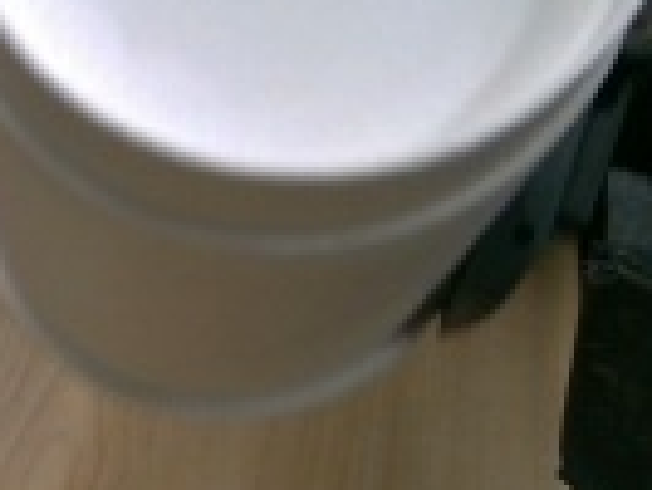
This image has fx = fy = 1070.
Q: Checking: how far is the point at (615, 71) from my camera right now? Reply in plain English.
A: The point at (615, 71) sits about 16.4 centimeters away.
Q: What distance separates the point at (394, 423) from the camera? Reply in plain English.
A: Maybe 29.3 centimeters.
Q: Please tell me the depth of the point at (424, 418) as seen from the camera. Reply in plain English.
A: It's roughly 29.8 centimeters from the lens.
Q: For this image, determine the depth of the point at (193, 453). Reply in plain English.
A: Depth: 26.4 centimeters.
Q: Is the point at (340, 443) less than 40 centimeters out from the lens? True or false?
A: True
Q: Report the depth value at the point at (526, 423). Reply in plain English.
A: 30.9 centimeters.
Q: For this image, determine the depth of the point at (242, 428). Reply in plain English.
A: Approximately 27.5 centimeters.
